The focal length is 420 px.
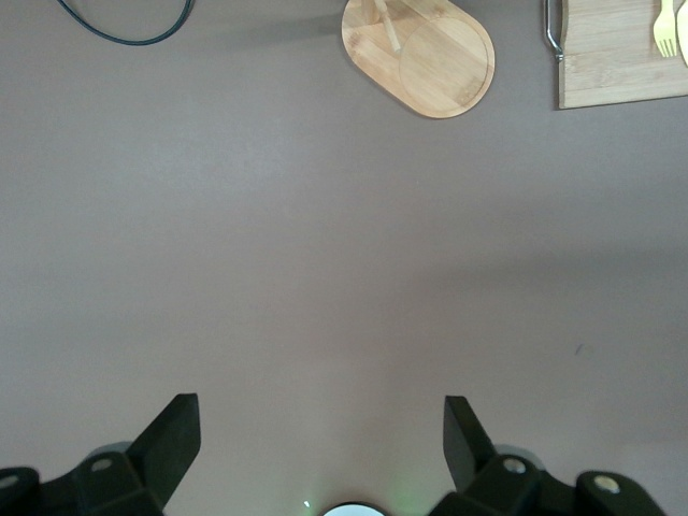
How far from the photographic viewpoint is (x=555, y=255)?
24.16 inches

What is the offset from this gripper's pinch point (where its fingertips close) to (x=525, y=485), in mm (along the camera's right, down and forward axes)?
(52, -10, -67)

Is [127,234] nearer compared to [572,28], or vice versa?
[572,28]

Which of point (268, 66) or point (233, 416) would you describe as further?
point (233, 416)

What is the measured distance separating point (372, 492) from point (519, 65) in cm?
70.8

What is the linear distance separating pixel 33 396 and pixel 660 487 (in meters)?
1.06

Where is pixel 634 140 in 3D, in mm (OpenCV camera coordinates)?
(401, -171, 576)

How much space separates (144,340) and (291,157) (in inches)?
14.90

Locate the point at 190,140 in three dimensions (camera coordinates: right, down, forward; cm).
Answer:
(-22.8, -17.8, 60.3)

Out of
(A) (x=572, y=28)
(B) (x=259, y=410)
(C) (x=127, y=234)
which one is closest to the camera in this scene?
(A) (x=572, y=28)

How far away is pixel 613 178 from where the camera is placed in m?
0.59

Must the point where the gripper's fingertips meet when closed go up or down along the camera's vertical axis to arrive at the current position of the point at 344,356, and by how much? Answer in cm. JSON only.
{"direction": "down", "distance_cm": 8.6}

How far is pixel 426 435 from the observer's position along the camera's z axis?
0.68 m

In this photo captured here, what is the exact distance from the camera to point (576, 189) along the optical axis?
593mm

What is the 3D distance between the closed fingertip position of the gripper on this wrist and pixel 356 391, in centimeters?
53.0

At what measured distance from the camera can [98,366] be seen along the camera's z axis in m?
0.68

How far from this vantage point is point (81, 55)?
58.5cm

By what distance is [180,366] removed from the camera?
0.68 m

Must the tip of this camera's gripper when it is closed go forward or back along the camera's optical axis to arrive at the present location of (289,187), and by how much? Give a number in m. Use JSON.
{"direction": "forward", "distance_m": 0.446}

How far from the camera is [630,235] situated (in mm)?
603

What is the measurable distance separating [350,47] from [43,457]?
846 millimetres

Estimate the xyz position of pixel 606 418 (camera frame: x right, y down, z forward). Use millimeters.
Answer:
(417, 251, 664)

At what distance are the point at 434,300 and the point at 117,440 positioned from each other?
23.21 inches

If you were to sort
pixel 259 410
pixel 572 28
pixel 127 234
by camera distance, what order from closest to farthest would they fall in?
pixel 572 28 → pixel 127 234 → pixel 259 410

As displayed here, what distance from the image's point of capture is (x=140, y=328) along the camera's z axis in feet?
2.19

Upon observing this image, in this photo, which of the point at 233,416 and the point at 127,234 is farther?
the point at 233,416

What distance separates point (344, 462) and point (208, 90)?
62.4 centimetres
